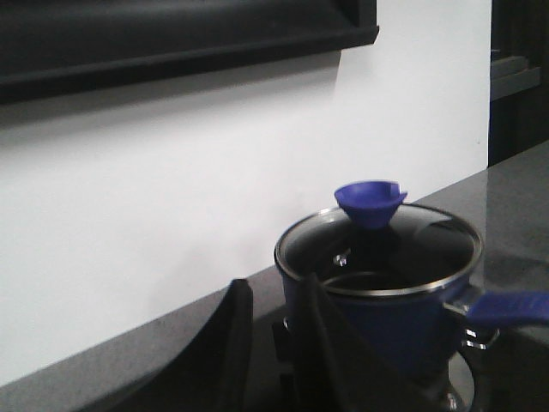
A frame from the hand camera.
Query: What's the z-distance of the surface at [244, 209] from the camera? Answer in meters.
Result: 0.579 m
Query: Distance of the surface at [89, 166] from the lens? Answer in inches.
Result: 17.9 in
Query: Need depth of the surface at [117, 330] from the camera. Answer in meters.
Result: 0.522 m
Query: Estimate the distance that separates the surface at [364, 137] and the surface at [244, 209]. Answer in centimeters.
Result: 23.6 cm
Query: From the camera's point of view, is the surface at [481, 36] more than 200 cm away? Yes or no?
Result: No
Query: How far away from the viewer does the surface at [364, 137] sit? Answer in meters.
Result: 0.675 m
